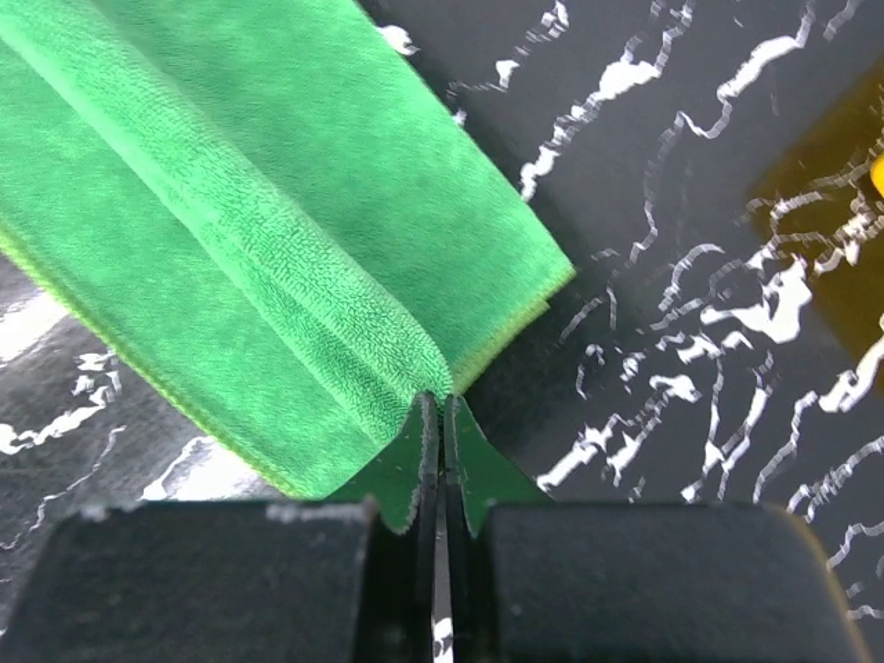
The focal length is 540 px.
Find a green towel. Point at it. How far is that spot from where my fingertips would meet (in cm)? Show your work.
Where the fingertips would meet: pixel (441, 408), depth ≈ 14.9 cm
Green towel: pixel (238, 185), depth ≈ 15.7 cm
Ahead = object depth - fingertip depth = 15.7 - 14.9 = 0.8 cm
Right of the fingertips ≈ -5.9 cm
Down from the fingertips ≈ -6.4 cm
Distance = √(ahead² + right² + down²) = √(0.8² + (-5.9)² + (-6.4)²) = 8.7 cm
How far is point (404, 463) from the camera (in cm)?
9.6
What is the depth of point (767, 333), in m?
0.245
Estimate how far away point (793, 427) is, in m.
0.248
